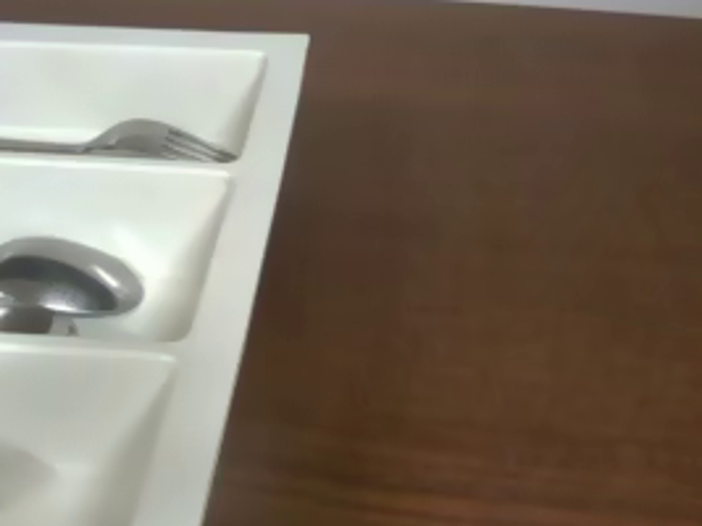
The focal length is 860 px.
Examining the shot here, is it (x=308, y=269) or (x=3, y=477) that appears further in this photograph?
(x=308, y=269)

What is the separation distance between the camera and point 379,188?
0.455 metres

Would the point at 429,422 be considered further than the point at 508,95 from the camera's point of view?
No

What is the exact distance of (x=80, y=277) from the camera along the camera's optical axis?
0.359 meters

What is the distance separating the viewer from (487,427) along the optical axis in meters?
0.325

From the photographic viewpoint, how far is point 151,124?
43.2cm

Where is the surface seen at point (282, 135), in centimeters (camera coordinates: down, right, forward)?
(-5.6, -3.0, 37.5)

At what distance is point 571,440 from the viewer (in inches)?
12.60

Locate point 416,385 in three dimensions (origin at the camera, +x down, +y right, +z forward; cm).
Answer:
(4.9, 2.6, 34.2)

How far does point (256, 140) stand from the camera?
1.217 ft

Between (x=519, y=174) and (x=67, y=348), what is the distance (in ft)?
0.888

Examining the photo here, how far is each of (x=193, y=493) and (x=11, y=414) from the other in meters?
0.098

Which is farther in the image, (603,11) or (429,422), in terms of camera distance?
(603,11)

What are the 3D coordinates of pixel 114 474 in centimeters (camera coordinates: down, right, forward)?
(7.5, -8.3, 30.0)

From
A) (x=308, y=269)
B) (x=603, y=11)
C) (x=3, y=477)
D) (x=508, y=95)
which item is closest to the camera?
(x=3, y=477)

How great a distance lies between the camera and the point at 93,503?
299 millimetres

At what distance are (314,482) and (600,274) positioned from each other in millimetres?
172

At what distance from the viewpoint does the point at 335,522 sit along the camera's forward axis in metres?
0.293

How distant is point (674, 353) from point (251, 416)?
17.6 centimetres

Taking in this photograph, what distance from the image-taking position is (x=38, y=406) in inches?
11.55

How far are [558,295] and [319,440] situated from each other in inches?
5.22

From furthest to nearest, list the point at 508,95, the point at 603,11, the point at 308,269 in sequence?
the point at 603,11 > the point at 508,95 > the point at 308,269

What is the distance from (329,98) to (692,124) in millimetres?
216
